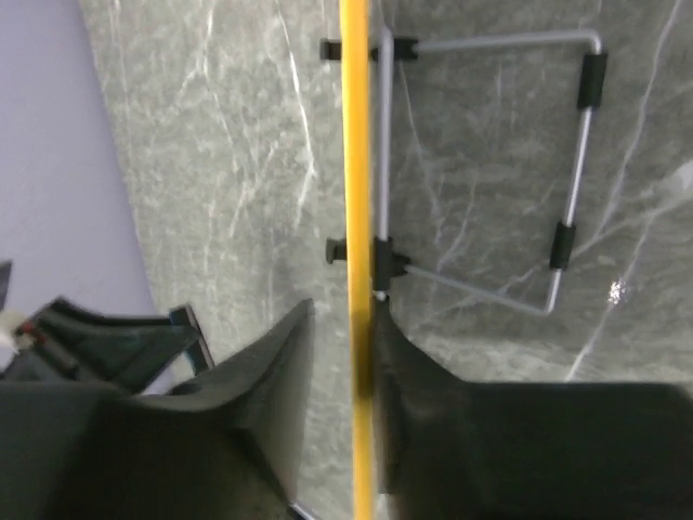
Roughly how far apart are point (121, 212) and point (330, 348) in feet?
1.66

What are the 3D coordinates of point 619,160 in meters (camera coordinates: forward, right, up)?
(0.214, 0.135, 0.049)

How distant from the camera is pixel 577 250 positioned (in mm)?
240

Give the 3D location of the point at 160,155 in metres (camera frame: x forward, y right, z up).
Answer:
(0.572, -0.263, 0.139)

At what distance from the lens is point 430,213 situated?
0.989ft

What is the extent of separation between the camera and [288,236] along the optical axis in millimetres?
424

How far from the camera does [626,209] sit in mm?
218

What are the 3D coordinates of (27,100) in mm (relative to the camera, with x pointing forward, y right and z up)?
(619, -483, 232)

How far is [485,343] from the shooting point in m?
0.30

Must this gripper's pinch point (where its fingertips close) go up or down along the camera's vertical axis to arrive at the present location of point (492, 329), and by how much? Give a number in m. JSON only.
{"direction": "down", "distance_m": 0.031}

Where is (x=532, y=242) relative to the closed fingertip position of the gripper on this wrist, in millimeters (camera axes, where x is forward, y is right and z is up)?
(107, 112, 28)

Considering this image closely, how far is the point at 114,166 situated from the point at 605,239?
2.415 feet

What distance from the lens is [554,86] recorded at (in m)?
0.23

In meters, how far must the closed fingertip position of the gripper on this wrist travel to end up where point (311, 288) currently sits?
0.28

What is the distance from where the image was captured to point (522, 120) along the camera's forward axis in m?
0.24

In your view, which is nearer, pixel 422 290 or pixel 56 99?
pixel 422 290

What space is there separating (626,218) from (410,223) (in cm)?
13.9

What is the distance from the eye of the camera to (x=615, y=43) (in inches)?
7.96

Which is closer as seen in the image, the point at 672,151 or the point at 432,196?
the point at 672,151

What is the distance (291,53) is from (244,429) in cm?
35.0

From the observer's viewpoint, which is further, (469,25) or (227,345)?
(227,345)

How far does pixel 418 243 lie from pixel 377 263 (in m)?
0.04

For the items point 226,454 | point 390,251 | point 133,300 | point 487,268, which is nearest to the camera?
point 226,454

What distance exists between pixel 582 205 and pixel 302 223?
0.24 m

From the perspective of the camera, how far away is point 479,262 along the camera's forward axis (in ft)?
0.94

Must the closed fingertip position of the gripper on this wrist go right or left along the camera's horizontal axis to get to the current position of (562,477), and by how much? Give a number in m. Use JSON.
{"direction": "right", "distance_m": 0.020}

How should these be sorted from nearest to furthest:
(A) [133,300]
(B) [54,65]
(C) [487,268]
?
1. (C) [487,268]
2. (B) [54,65]
3. (A) [133,300]
